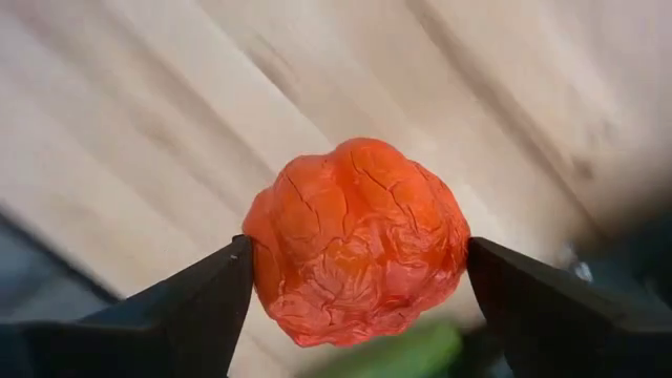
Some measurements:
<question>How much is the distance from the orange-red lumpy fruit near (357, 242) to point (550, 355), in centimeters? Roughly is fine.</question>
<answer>5 cm</answer>
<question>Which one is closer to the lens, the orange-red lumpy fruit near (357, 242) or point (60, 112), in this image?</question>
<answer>The orange-red lumpy fruit near (357, 242)</answer>
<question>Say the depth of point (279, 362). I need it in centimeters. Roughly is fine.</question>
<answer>31 cm</answer>
